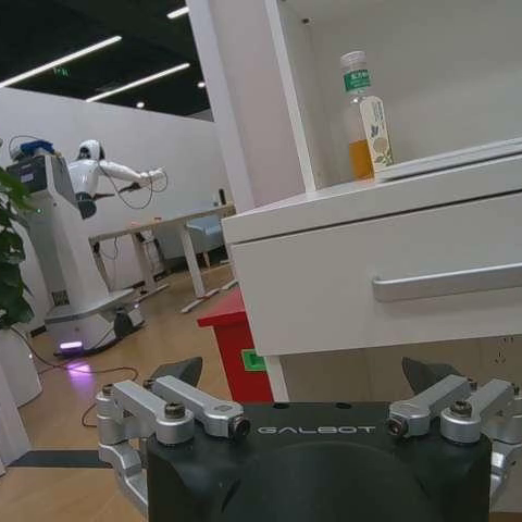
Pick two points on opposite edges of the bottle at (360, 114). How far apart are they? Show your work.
Physical size ≈ 6.3 cm
Edges: (344, 118), (384, 110)
Size in pixels = √((384 − 344)² + (118 − 110)²) = 41 px
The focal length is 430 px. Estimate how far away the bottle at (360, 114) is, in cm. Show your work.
Distance = focal length × physical size / size in pixels = 430 × 6.3 / 41 = 66.1 cm
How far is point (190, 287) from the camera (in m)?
3.992
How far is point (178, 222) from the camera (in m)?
3.175
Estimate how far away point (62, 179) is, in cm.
258.6
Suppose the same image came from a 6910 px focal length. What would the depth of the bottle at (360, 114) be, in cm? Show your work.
Distance = focal length × physical size / size in pixels = 6910 × 6.3 / 41 = 1061.8 cm
